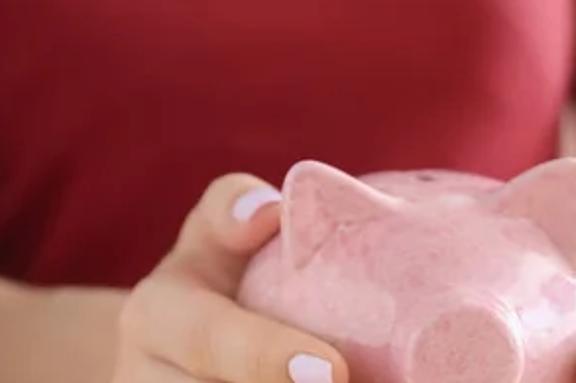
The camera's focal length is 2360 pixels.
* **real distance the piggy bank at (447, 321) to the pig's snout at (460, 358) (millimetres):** 12
